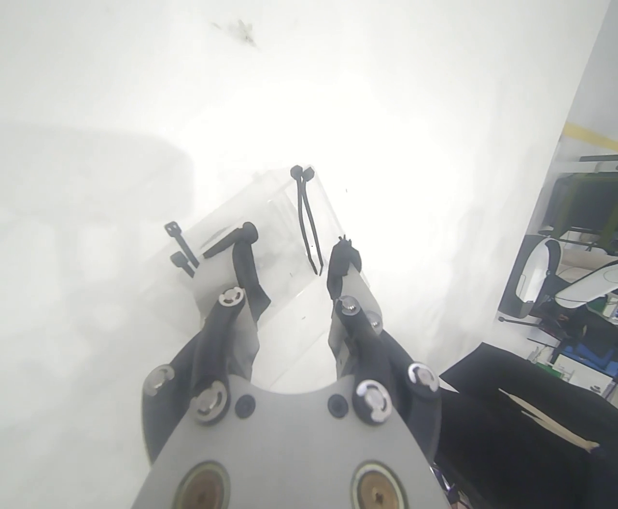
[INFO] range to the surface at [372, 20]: 13.9 centimetres.
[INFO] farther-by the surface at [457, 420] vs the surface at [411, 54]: 35.5 centimetres.
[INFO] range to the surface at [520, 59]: 22.3 centimetres.
